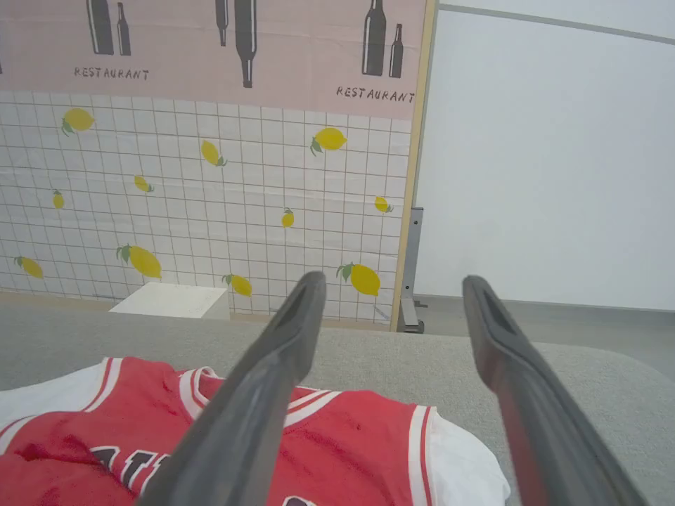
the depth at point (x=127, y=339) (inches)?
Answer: I'd estimate 16in.
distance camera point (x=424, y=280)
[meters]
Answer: That's 1.12m.
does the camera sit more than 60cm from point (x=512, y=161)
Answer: Yes.
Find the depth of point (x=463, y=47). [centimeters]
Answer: I'd estimate 86cm.
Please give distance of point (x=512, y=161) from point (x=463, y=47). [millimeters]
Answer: I get 338mm.
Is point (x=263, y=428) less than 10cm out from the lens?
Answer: Yes.
